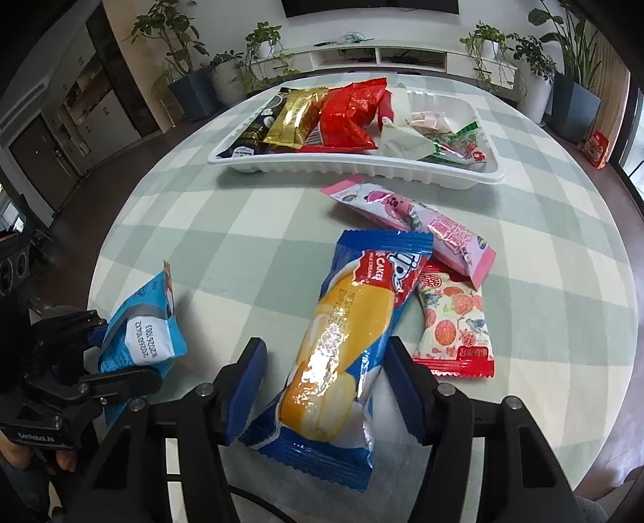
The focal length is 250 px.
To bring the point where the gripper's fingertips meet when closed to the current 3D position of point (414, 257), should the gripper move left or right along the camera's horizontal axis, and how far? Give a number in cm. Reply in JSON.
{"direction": "right", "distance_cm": 4.6}

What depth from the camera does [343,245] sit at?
0.442 ft

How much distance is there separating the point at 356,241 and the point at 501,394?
121mm

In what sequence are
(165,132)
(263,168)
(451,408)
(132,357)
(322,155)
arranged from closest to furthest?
(451,408)
(132,357)
(322,155)
(263,168)
(165,132)

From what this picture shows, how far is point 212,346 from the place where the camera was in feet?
0.468

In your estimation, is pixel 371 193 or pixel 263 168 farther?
pixel 263 168

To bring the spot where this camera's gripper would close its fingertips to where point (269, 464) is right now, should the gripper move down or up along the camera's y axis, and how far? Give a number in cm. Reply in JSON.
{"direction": "down", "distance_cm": 6.2}

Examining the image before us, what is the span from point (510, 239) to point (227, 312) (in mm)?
210

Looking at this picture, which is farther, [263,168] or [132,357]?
[263,168]

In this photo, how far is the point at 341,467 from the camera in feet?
0.268

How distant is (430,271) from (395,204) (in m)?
0.047

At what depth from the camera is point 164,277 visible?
4.46 inches

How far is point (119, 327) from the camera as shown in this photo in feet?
0.316

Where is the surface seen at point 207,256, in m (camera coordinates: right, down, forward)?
(-0.093, -0.018, 0.184)

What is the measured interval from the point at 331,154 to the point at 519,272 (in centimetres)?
16.5

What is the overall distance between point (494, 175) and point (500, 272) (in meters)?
0.073

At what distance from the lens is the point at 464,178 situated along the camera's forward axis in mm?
146

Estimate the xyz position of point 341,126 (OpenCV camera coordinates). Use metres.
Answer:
(0.016, -0.133, 0.187)

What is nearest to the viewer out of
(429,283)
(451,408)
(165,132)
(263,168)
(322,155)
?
(451,408)

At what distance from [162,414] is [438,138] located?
273 mm

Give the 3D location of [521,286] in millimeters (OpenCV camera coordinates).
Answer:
(133, 5, 127)

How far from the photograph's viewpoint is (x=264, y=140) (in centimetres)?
21.7

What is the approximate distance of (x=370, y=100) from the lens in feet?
0.651

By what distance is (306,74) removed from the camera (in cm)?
143.0

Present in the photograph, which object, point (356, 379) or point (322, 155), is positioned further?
point (322, 155)

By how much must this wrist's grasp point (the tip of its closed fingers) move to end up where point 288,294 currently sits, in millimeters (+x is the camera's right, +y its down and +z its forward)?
(-23, -26, 24)

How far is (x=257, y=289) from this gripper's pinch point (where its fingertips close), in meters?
0.061
